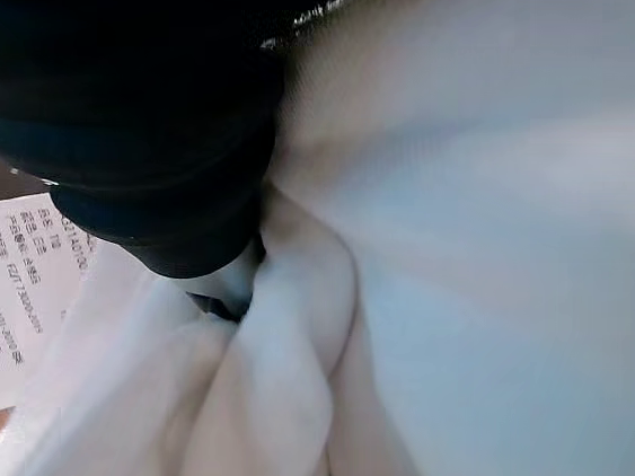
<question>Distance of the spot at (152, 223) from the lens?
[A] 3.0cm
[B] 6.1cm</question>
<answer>B</answer>
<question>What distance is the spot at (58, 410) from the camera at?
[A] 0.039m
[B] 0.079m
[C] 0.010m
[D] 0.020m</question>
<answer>B</answer>
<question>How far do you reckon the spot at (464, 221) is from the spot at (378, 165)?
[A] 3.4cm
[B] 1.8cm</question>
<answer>B</answer>
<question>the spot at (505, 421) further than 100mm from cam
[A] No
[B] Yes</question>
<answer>A</answer>
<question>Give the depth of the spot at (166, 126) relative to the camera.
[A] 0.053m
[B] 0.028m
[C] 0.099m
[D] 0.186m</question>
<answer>A</answer>
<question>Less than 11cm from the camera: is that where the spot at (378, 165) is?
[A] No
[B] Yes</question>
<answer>B</answer>
